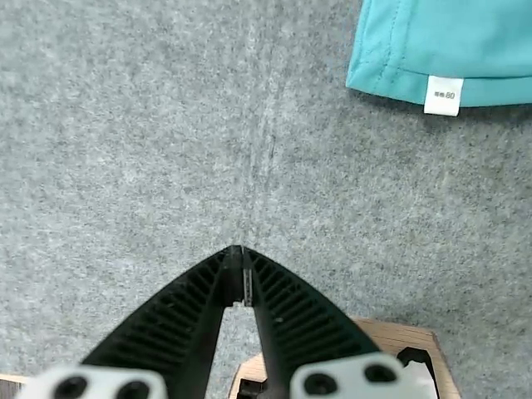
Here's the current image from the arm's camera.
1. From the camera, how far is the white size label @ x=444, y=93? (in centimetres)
The camera is 17.3 centimetres from the white size label @ x=444, y=93.
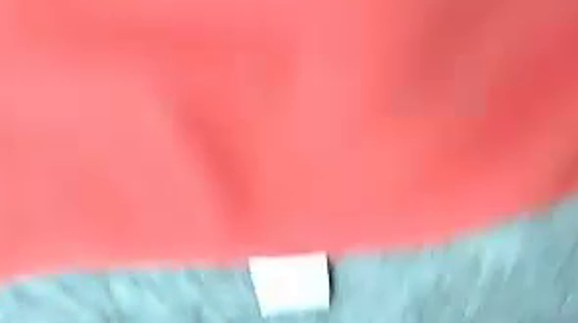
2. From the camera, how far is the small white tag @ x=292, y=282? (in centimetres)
The camera is 17.6 centimetres from the small white tag @ x=292, y=282.
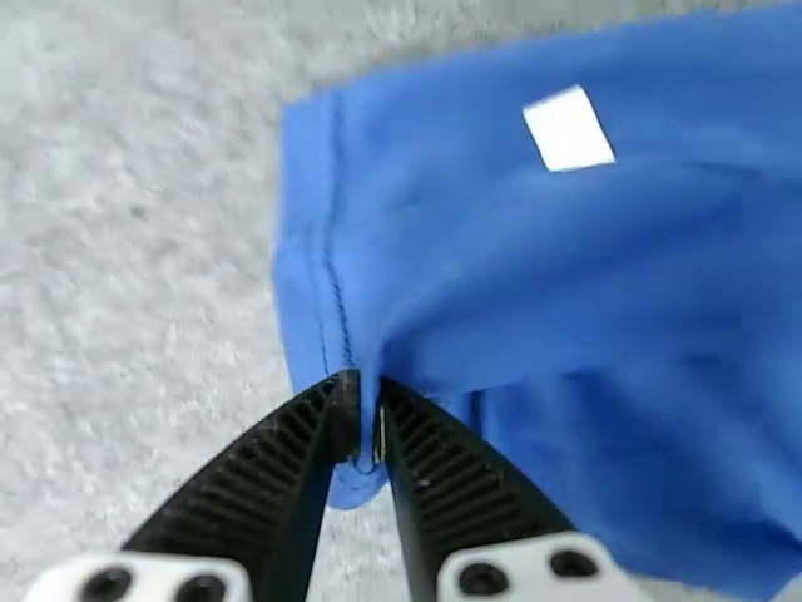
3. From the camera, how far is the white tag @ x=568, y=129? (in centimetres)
The camera is 15.8 centimetres from the white tag @ x=568, y=129.
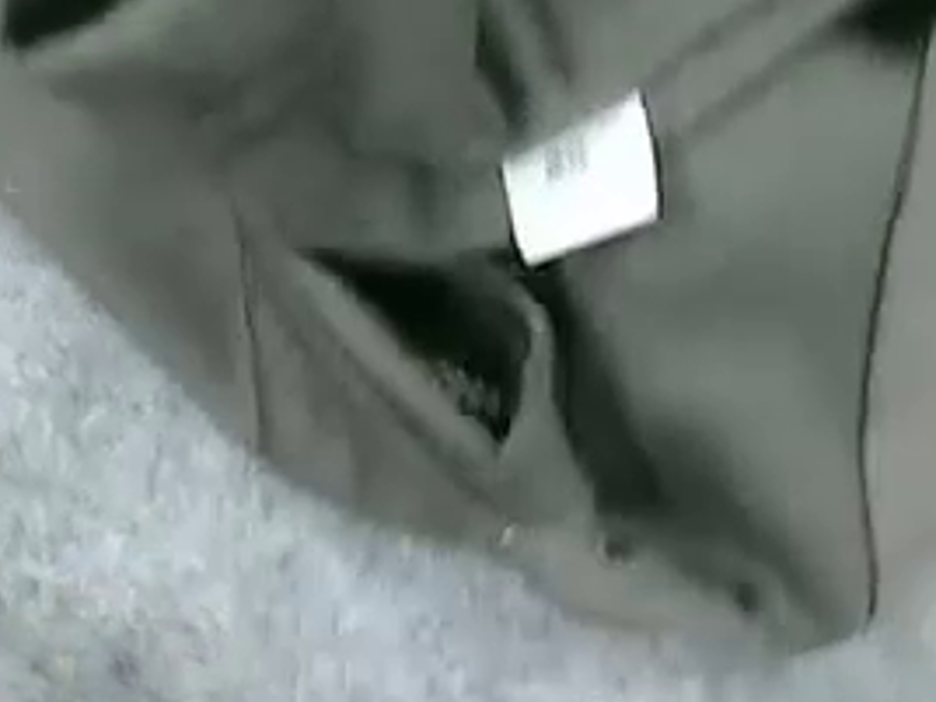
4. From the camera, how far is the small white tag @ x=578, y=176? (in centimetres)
The camera is 18.8 centimetres from the small white tag @ x=578, y=176.
